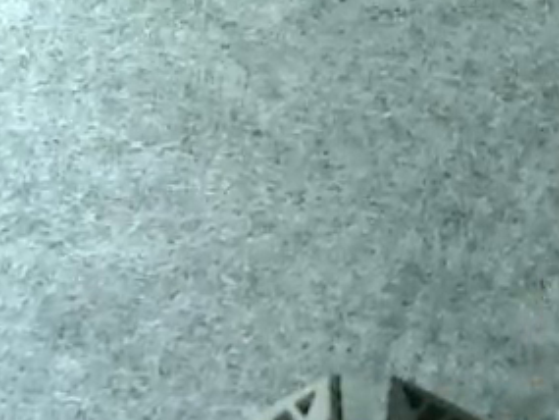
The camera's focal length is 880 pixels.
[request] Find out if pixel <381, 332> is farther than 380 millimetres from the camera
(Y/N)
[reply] N
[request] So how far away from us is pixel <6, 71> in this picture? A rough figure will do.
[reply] 236 millimetres
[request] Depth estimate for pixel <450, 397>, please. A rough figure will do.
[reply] 180 millimetres
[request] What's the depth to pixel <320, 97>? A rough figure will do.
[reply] 220 millimetres
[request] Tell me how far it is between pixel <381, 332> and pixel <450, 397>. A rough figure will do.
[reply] 21 millimetres
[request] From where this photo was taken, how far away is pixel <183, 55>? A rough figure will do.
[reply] 231 millimetres
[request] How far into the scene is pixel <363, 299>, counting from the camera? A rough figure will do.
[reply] 193 millimetres
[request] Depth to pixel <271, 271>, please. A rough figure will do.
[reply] 200 millimetres
